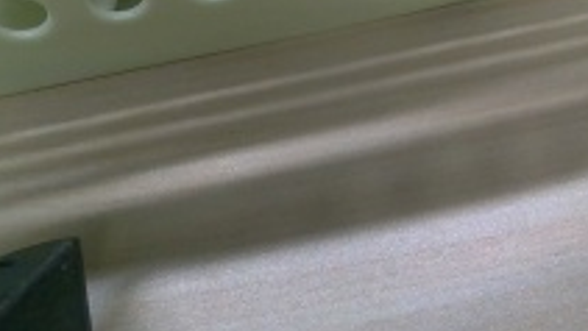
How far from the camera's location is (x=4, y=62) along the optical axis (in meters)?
0.105

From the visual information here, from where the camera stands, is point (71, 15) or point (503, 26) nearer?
point (71, 15)

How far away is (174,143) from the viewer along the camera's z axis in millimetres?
112

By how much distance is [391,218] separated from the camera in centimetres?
10.4

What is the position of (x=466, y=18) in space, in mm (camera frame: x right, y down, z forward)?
(34, -29, 120)

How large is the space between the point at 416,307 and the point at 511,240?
0.067ft

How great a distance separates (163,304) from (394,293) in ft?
0.127

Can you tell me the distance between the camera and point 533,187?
106 millimetres

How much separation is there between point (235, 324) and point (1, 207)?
0.047 meters

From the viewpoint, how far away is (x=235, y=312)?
99 millimetres

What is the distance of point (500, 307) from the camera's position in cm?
9.7

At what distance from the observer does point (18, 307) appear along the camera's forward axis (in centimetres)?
6.9

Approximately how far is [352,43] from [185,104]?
0.034 meters

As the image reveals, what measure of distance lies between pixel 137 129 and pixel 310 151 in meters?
0.032

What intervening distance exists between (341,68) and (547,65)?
0.039 m

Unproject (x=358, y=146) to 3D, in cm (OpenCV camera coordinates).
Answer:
(1.2, -0.3, 11.0)

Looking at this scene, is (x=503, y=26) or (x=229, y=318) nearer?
(x=229, y=318)

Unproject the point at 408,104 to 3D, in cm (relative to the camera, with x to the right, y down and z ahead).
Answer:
(2.1, -1.1, 11.3)

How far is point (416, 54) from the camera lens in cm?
11.7

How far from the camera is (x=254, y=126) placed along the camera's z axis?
0.113m
